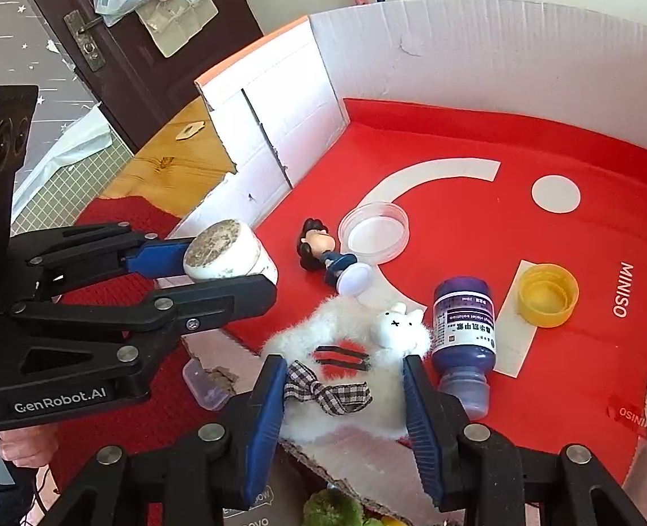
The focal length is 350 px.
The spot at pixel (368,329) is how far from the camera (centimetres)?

The depth is 12.3 centimetres.

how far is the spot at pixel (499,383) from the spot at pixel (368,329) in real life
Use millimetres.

roughly 65 millimetres

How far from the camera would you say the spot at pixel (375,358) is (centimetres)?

The camera is 11.4 centimetres from the spot at pixel (375,358).

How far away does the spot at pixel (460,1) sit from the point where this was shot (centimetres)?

Around 15.6 centimetres.

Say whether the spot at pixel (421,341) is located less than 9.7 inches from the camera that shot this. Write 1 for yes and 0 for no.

1

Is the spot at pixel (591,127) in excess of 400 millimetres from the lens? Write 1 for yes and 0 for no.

0

